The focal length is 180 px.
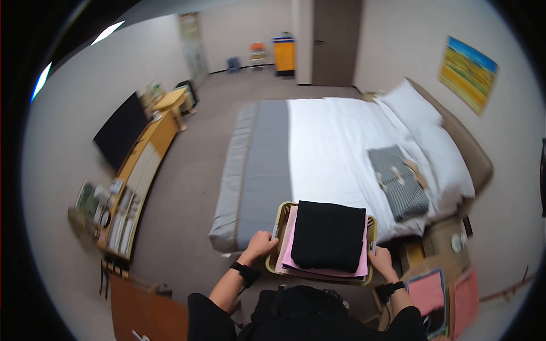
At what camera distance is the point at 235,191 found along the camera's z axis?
1101 mm

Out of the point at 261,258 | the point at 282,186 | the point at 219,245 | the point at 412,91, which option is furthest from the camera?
the point at 412,91

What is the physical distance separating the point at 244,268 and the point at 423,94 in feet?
7.232

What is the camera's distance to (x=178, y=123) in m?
2.460

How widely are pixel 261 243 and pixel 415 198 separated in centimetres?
97.8

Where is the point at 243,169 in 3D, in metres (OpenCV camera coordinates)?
(-0.310, -0.058, 1.209)

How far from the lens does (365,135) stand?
1.411m

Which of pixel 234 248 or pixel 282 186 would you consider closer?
pixel 234 248

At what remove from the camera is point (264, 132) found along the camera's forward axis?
142.5 cm

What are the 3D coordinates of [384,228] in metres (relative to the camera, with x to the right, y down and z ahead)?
(0.588, 0.310, 0.921)

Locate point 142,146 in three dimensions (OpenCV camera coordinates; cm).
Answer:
(-205.3, -44.7, 180.4)

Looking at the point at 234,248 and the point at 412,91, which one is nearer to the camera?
the point at 234,248

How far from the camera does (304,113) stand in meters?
1.648

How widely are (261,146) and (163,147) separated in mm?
1805

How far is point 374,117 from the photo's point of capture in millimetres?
1614

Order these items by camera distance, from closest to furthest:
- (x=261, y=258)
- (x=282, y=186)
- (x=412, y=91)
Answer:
(x=261, y=258)
(x=282, y=186)
(x=412, y=91)

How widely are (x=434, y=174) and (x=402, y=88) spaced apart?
4.317 ft

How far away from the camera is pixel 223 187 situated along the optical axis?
112.5 centimetres

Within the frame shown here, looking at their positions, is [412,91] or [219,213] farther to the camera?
[412,91]

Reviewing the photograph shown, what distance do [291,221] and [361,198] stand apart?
677 mm

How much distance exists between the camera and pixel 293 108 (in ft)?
5.502

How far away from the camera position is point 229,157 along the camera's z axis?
132.4 cm

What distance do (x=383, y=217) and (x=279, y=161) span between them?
79.3cm
